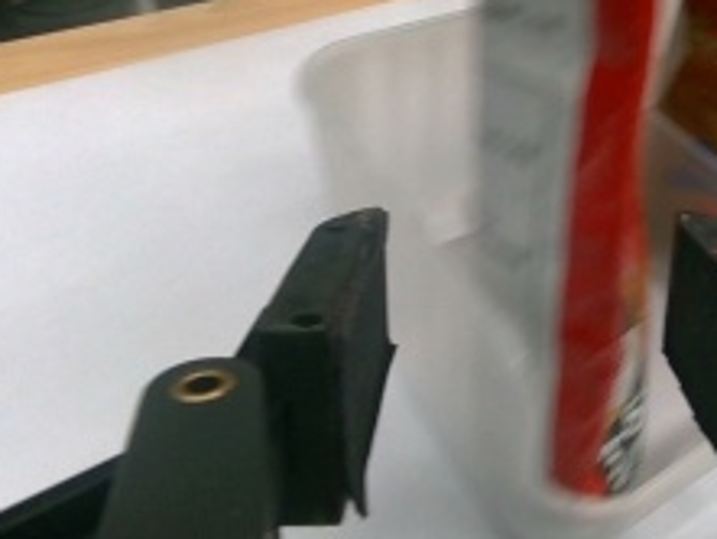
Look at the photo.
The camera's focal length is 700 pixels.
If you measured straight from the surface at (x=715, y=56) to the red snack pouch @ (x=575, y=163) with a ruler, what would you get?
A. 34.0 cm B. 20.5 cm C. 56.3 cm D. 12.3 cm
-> D.
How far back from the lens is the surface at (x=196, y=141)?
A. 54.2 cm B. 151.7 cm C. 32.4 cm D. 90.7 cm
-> C.
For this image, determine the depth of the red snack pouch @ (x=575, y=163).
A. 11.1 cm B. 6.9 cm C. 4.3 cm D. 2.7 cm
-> A.
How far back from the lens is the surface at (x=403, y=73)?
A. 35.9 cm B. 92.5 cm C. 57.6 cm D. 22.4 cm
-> D.
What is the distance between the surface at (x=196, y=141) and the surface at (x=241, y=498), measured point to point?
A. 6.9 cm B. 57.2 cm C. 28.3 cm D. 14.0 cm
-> C.
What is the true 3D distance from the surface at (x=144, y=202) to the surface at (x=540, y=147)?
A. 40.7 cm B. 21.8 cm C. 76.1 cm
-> B.
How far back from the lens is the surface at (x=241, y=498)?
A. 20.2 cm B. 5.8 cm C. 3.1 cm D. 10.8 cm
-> B.
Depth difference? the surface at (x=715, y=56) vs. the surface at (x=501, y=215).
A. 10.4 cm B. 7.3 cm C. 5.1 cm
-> B.
